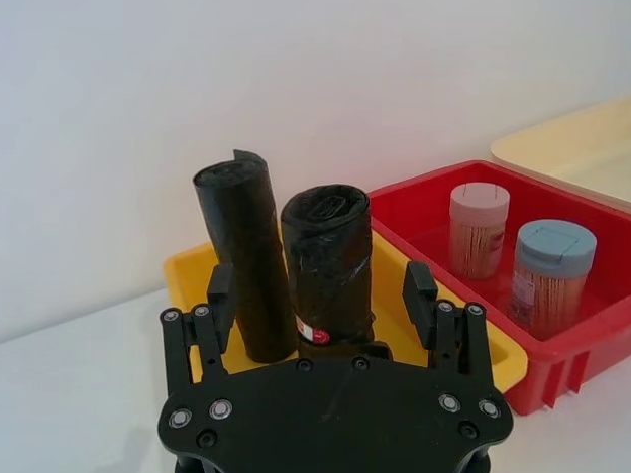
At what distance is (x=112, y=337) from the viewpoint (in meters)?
0.39

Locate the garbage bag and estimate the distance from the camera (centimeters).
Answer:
(327, 261), 19.4 centimeters

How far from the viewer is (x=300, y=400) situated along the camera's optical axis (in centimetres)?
10.1

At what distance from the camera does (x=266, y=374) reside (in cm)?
10.9

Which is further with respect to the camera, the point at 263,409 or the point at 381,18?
the point at 381,18

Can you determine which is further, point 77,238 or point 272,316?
point 77,238

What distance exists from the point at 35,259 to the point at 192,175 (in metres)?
0.17

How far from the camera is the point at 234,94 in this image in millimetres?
395

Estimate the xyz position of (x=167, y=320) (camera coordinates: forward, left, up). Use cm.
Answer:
(14.5, 5.4, -3.1)

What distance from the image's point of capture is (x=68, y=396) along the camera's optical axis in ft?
1.08

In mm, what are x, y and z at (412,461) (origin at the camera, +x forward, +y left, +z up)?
(88, -22, -50)

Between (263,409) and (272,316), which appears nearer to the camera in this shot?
(263,409)

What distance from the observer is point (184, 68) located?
368mm

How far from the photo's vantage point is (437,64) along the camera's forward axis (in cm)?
46.9

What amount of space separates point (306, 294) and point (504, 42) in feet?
1.51

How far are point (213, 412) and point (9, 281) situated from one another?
0.40 meters

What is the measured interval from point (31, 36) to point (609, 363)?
1.639 ft

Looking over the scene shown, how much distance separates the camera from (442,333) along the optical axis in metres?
0.14
